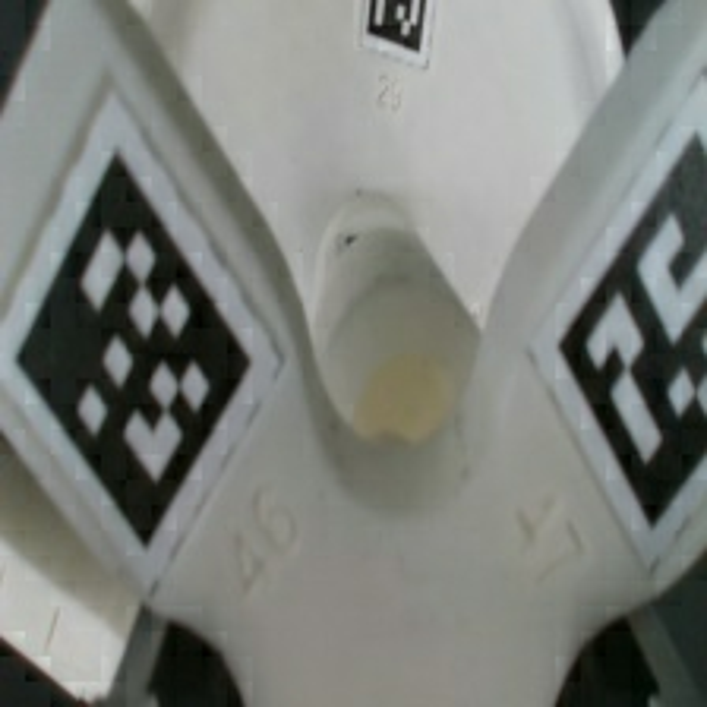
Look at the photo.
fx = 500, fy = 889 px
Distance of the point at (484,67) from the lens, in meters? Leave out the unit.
0.185
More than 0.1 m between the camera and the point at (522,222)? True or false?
true
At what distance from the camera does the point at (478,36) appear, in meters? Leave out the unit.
0.183
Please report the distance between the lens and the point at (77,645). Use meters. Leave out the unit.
0.185
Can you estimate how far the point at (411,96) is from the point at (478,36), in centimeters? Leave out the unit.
2.7
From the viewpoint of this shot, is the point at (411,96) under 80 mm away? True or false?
false
